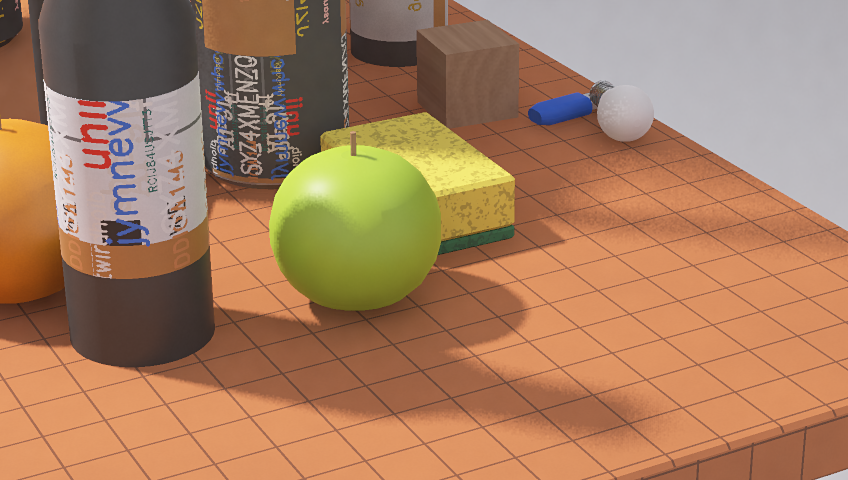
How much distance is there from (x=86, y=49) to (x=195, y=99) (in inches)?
2.04

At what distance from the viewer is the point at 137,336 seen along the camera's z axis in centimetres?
78.6

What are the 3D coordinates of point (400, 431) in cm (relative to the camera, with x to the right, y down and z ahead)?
(-0.9, 7.3, 74.5)

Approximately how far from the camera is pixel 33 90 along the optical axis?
3.425ft

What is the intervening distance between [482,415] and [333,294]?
0.09m

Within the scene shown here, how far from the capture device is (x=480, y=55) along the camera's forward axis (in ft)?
3.29

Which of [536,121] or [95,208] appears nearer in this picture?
[95,208]

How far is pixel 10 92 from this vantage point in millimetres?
1042

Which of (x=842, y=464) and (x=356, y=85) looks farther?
(x=356, y=85)

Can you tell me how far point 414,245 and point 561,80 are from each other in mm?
296

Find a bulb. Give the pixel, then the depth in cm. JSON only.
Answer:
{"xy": [622, 110], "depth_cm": 97.9}

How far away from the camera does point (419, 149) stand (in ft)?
2.99

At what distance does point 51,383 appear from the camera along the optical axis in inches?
30.74

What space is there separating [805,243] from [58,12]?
355 millimetres

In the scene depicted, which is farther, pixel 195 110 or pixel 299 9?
pixel 299 9

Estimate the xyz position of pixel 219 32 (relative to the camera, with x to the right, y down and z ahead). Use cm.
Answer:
(-9.5, -9.7, 91.6)

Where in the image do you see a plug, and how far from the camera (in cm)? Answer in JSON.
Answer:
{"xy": [561, 109], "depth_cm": 101.4}

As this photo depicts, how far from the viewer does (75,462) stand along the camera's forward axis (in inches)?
28.65

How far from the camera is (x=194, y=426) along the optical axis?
2.460 feet
